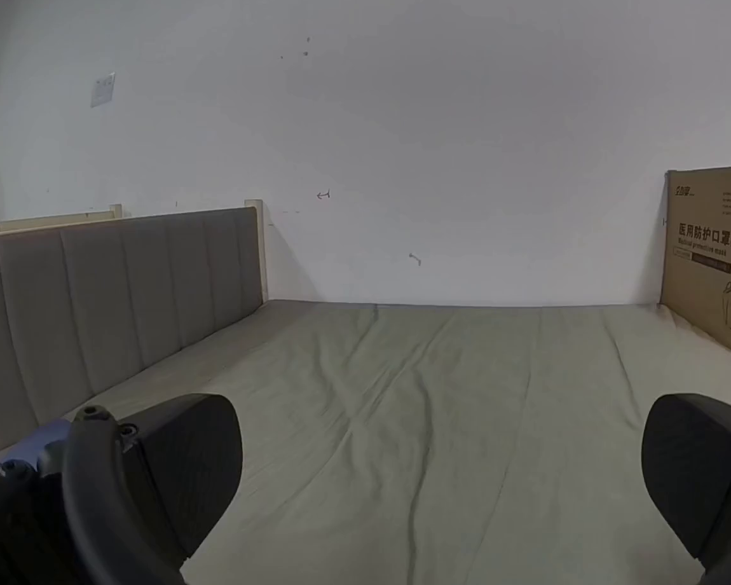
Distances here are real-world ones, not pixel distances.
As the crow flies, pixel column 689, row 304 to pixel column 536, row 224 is 60.7 cm.
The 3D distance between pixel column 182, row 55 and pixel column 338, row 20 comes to 77.6 cm.
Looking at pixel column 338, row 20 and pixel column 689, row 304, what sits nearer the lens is pixel column 689, row 304.
